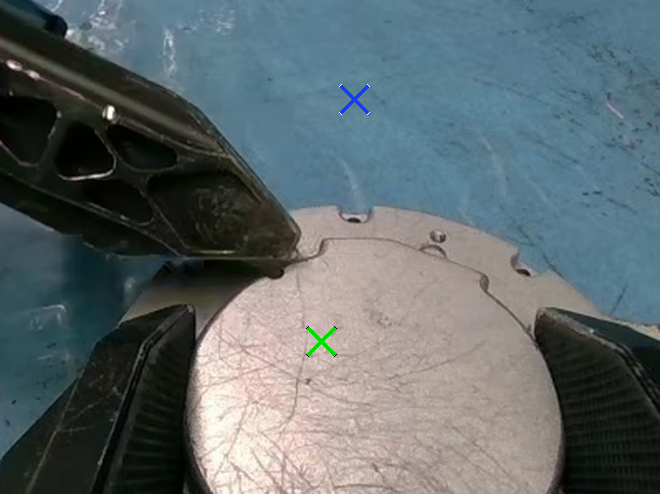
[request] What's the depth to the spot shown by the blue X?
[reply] 216 millimeters
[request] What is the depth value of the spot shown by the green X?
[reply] 98 millimeters
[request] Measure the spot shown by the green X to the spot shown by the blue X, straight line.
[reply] 133 millimeters
